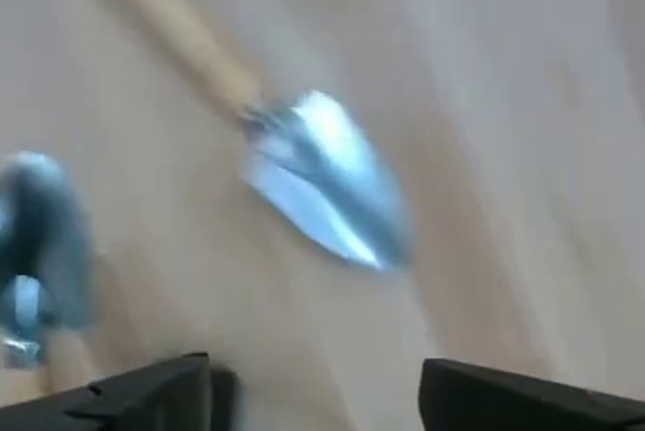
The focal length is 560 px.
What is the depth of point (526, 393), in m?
0.08
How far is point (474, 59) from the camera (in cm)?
21.5
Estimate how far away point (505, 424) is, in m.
0.08
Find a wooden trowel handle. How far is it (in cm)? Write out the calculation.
Location: (232, 89)
Endpoints: (173, 49), (203, 20)
Size in pixels = √((203 − 173)² + (49 − 20)²) = 42 px
Actual size ≈ 1.6 cm
Distance from the camera = focal length × actual size / size in pixels = 560 × 1.6 / 42 = 21.3 cm
